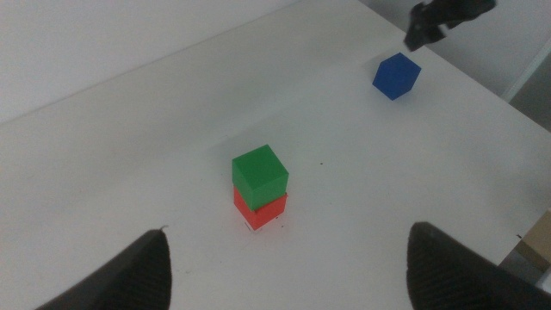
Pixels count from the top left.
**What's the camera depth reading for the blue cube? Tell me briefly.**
Somewhere near 0.650 m.

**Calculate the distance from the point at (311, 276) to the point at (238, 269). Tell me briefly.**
Estimated: 0.093 m.

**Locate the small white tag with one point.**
I can't find the small white tag in this picture.

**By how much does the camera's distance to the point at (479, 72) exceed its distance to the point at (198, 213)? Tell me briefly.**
Depth difference is 0.312 m.

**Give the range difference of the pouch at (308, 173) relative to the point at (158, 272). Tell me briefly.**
I don't see the pouch anywhere in the frame.

